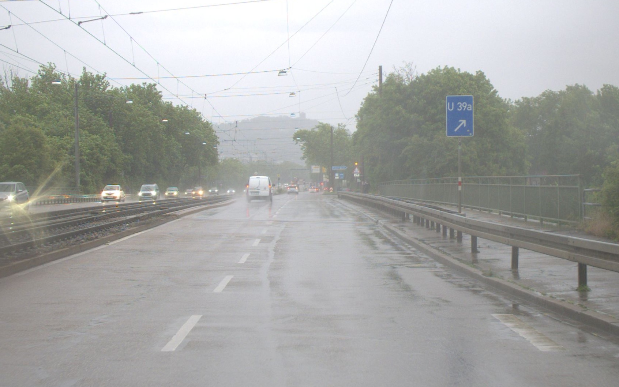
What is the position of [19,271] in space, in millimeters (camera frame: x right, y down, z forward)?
(-4537, 1208, 19679)

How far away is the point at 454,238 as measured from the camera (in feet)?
90.5

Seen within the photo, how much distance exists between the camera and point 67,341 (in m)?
11.6

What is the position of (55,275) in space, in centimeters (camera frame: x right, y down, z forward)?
(-394, 126, 1949)

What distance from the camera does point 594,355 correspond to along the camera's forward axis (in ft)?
36.5

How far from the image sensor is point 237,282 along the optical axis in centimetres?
1838

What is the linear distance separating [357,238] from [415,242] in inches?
50.6

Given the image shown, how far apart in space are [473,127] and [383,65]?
2.40m

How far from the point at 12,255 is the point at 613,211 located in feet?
48.9

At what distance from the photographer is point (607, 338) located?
12.1m

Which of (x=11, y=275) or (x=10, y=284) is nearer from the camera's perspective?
(x=10, y=284)

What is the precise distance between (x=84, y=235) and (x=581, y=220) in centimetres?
1192

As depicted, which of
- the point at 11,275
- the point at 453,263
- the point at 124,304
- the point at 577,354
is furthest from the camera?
the point at 453,263

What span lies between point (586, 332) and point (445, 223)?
2045 centimetres

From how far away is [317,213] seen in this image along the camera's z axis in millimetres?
27867

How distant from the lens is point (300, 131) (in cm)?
2770

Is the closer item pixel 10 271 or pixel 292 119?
pixel 10 271

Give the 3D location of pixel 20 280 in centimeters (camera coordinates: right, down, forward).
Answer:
(-427, 128, 1854)

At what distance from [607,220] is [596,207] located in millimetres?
1787

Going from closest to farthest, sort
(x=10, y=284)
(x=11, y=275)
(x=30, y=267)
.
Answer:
(x=10, y=284), (x=11, y=275), (x=30, y=267)

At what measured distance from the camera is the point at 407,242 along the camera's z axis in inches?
1090

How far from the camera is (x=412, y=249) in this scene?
27.7 meters
